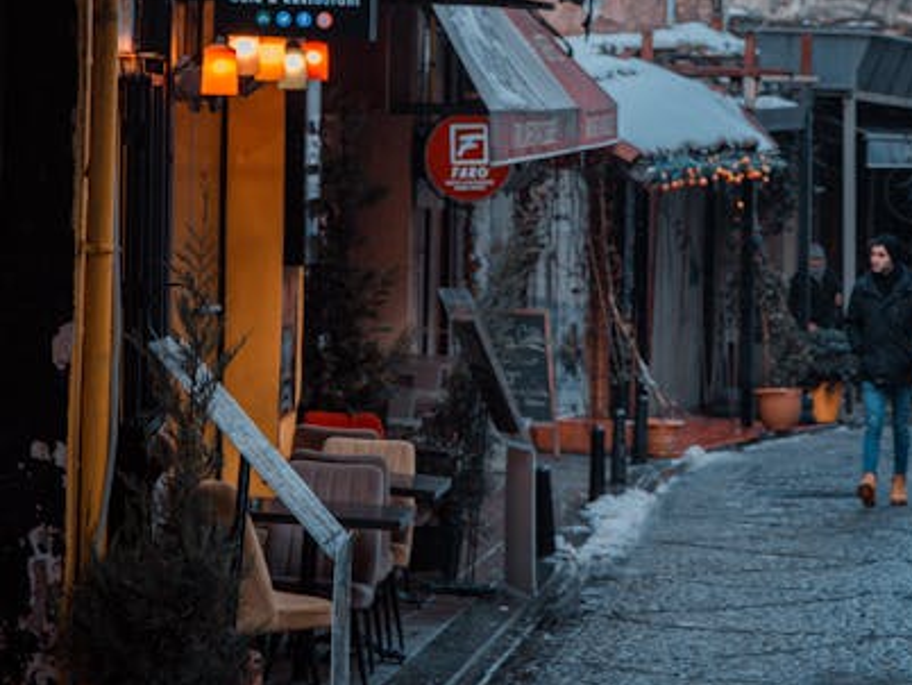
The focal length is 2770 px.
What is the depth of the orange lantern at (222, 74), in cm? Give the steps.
Edges: (220, 43), (220, 98)
True size ≈ 26.0 cm
Size in the image = 98 − 43 = 55 px
Distance from the camera = focal length × true size ÷ size in the image = 2770 × 26.0 ÷ 55 = 1309.5 cm
